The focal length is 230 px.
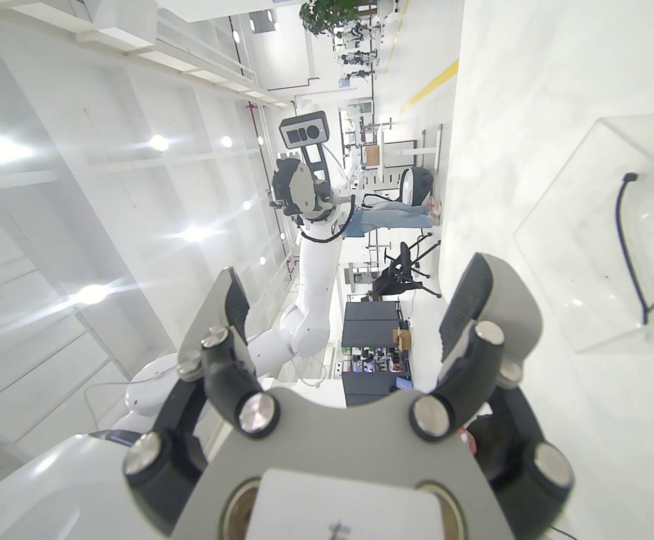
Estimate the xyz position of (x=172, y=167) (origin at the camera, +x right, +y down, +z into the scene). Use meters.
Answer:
(-3.338, -1.624, 4.365)

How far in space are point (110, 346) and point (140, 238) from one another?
1.829 metres

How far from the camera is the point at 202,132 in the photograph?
4971 mm

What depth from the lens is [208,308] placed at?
9.3 centimetres

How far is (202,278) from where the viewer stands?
15.708ft

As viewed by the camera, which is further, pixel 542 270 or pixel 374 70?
pixel 374 70

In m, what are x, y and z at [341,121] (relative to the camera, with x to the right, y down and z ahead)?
(-0.149, -3.821, 6.606)

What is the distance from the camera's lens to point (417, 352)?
3756 mm

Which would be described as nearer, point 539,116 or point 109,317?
point 539,116

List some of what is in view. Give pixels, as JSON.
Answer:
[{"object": "clear plastic tray", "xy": [562, 240]}, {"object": "thin black zip tie", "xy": [621, 240]}]

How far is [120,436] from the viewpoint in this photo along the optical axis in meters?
0.325

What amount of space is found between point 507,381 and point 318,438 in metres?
0.059

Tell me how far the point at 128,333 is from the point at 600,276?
18.451ft

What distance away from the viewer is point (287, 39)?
5809mm

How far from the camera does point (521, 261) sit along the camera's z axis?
232 millimetres

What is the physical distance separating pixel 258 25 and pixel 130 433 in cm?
818.3

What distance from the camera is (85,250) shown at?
3424 mm

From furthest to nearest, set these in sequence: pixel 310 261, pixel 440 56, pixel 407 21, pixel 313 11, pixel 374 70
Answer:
pixel 374 70 → pixel 313 11 → pixel 407 21 → pixel 440 56 → pixel 310 261
